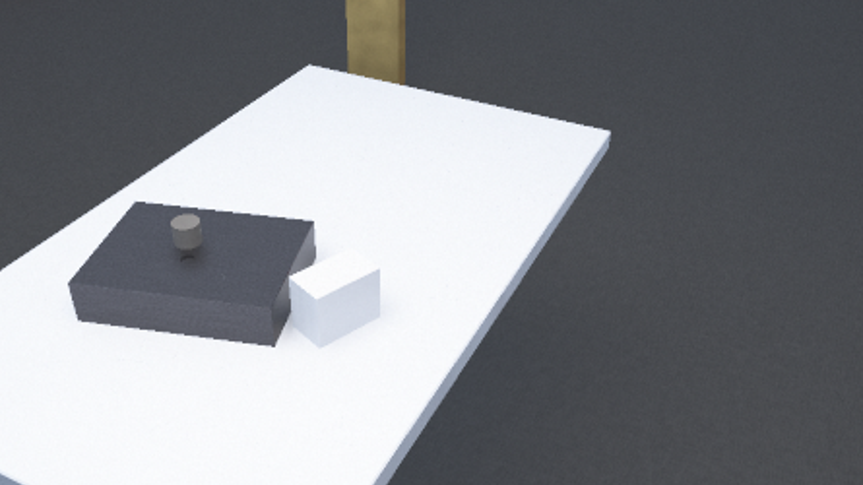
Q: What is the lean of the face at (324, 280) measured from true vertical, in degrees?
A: 89
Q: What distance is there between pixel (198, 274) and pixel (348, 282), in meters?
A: 0.16
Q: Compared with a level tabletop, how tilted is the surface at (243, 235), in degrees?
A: 0
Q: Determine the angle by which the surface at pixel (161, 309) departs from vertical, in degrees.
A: 0
